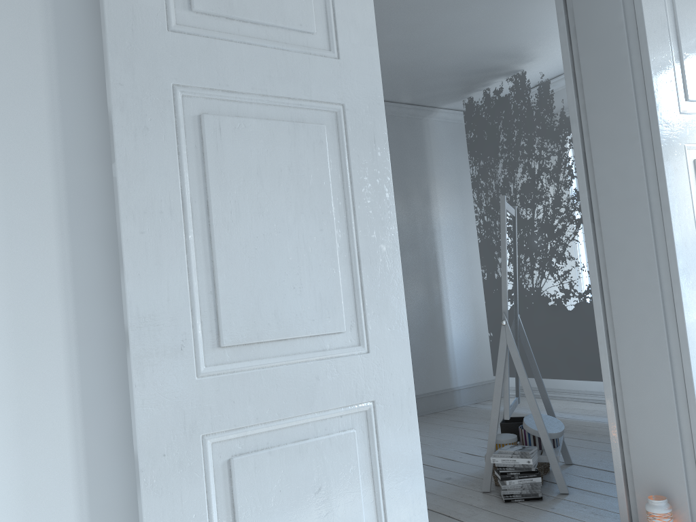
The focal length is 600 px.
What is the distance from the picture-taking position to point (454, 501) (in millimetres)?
2967

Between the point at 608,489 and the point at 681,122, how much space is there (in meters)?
1.74

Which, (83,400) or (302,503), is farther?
(302,503)

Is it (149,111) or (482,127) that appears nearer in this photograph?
(149,111)

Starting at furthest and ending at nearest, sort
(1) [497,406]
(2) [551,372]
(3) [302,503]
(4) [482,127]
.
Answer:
1. (4) [482,127]
2. (2) [551,372]
3. (1) [497,406]
4. (3) [302,503]

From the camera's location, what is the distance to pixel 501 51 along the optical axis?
456 centimetres

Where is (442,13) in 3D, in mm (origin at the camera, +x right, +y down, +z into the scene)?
(602, -1654, 3851)

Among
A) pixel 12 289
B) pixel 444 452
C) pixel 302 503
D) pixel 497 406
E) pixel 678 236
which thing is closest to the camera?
pixel 12 289

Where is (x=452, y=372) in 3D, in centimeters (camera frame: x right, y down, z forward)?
(97, 94, 560)

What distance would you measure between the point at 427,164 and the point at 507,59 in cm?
129

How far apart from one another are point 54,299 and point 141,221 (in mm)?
218

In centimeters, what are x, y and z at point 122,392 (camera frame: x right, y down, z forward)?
(-45, 24, 120)

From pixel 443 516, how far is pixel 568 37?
2.19 meters

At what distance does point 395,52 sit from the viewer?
4378 mm

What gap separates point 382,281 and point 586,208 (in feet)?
4.62

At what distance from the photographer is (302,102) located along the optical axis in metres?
1.41

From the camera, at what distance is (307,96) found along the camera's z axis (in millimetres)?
1415

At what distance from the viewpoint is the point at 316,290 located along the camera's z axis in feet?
4.50

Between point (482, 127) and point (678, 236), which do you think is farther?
point (482, 127)

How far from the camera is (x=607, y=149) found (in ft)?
7.92

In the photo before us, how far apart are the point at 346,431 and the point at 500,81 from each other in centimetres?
451

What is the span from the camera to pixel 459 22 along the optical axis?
4.01 meters

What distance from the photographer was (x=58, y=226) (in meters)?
1.17
